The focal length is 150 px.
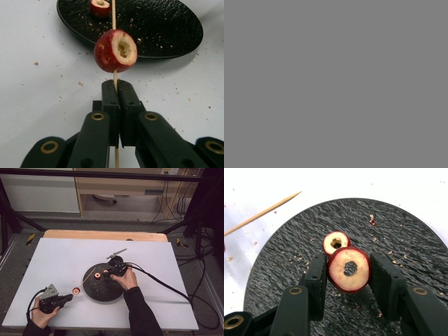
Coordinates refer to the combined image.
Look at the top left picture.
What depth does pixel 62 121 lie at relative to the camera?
0.125 meters

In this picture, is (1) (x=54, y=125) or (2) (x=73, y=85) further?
(2) (x=73, y=85)

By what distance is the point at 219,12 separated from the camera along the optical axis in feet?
1.074

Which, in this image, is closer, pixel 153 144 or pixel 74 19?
pixel 153 144

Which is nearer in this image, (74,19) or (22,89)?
(22,89)

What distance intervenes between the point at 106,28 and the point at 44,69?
3.93 inches

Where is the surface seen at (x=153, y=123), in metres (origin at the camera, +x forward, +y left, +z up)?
(0.066, -0.018, -0.017)

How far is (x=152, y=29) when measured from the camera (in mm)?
224

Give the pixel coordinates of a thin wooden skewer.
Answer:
(113,13)

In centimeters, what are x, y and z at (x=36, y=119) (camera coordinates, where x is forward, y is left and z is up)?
(12.2, 6.3, -3.0)

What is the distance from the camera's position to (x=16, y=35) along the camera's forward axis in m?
0.178

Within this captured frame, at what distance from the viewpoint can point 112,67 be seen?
87 millimetres

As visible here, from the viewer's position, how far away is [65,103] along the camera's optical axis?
0.136m

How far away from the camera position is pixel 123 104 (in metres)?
0.079

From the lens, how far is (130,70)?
0.581 feet

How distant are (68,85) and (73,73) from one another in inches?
0.61

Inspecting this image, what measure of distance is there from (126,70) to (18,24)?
15.6cm

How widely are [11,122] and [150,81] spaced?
0.141 metres
